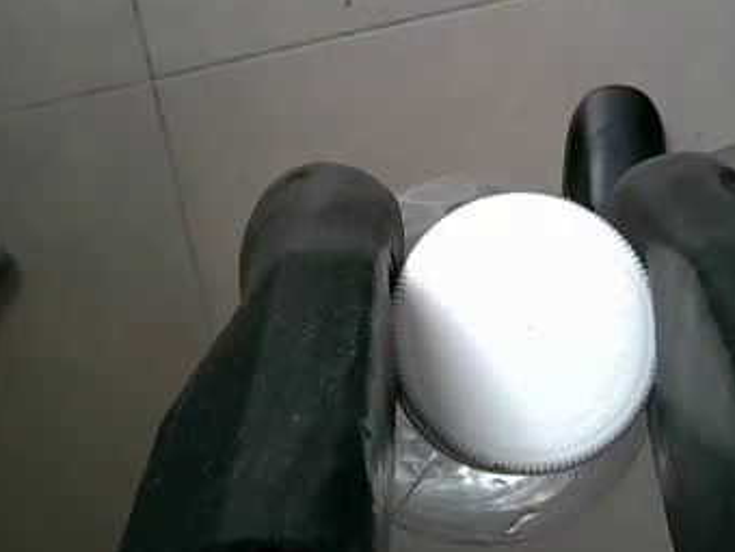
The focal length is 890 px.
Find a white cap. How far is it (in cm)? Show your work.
Pixel: (524, 301)
Opposite edges: (518, 193), (532, 472)
Apparent span = √((532 − 518)² + (472 − 193)²) = 279 px
Real span ≈ 2.8 cm
Distance = focal length × real span ÷ apparent span = 890 × 2.8 ÷ 279 = 8.9 cm
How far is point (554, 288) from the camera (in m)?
0.087
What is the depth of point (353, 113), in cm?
67.1
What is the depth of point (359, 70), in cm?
66.6
